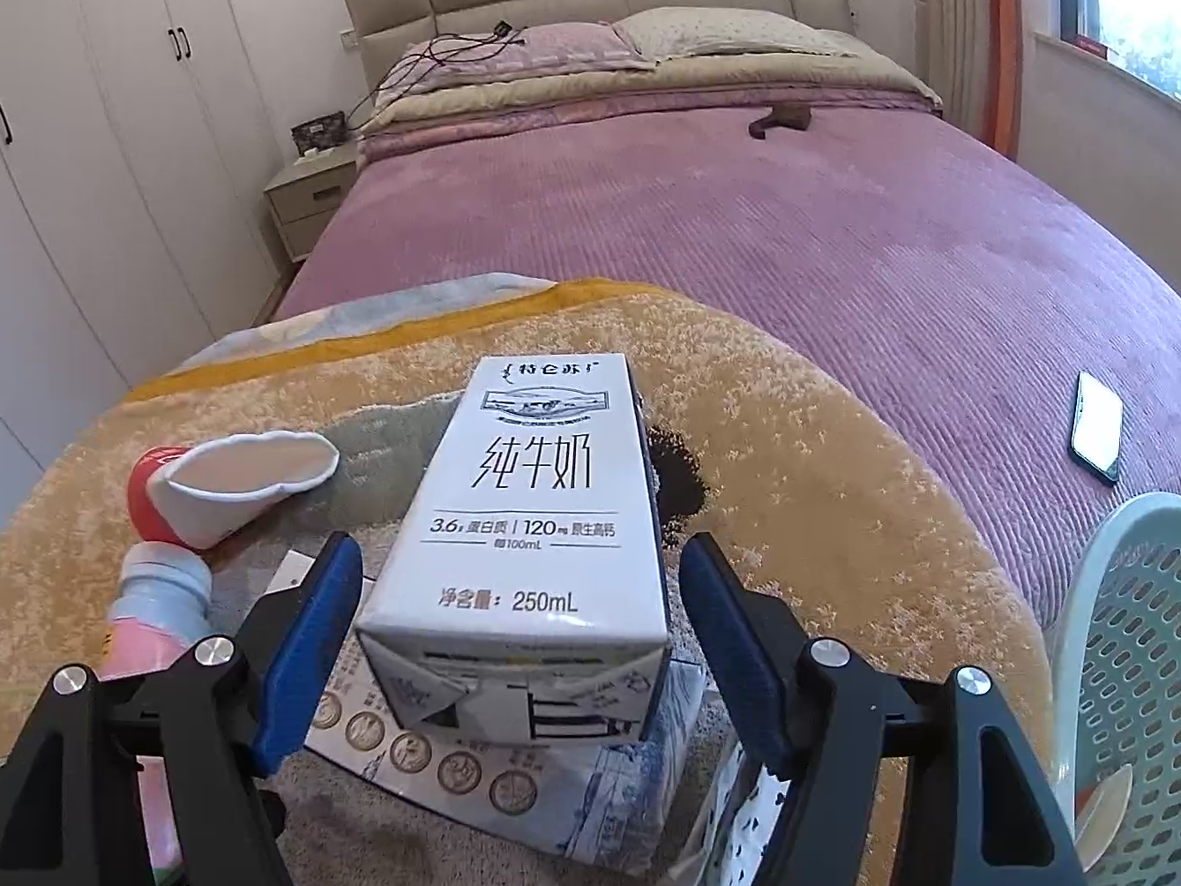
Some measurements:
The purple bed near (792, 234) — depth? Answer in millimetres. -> 678 mm
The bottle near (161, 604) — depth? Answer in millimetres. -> 151 mm
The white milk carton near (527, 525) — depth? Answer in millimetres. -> 106 mm
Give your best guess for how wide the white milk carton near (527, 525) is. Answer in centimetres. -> 5.2 cm
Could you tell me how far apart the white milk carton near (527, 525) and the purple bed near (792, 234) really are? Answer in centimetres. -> 73.7 cm
